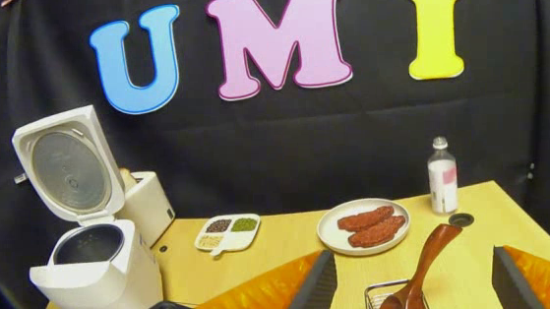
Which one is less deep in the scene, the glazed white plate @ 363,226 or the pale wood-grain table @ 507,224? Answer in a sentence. The pale wood-grain table is closer to the camera.
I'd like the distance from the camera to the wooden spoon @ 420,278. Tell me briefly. Maybe 12.7 inches.
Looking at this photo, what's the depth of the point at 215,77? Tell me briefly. Roughly 32.1 inches.
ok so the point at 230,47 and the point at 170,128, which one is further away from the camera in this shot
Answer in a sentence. The more distant is the point at 170,128.
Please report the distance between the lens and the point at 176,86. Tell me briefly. Depth: 33.3 inches.
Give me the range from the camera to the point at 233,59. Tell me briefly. Roughly 31.0 inches.
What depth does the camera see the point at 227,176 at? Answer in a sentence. It's roughly 36.2 inches from the lens.
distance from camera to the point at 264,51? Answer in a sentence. The camera is 30.1 inches from the point at 264,51.
